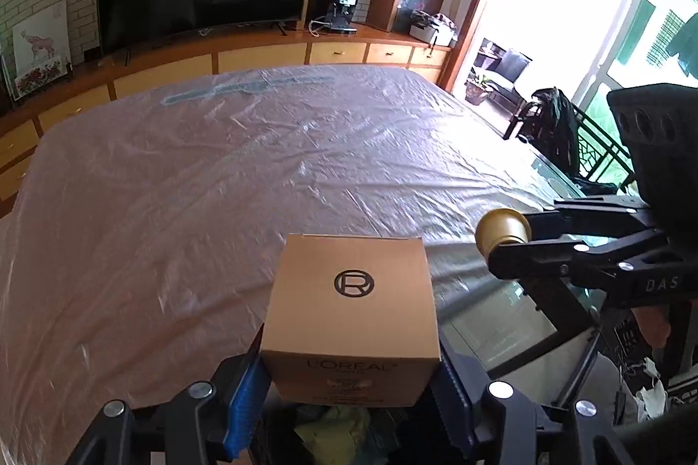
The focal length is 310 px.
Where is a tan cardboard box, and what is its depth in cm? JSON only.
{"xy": [351, 311], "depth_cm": 9.7}
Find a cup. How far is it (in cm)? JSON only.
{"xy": [502, 228], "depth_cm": 15.2}
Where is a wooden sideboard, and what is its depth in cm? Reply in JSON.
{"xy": [261, 55], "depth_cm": 140.6}
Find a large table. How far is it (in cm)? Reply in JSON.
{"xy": [200, 180], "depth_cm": 24.8}
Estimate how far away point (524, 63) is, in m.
2.38
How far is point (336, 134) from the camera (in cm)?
32.9
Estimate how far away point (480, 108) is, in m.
2.57
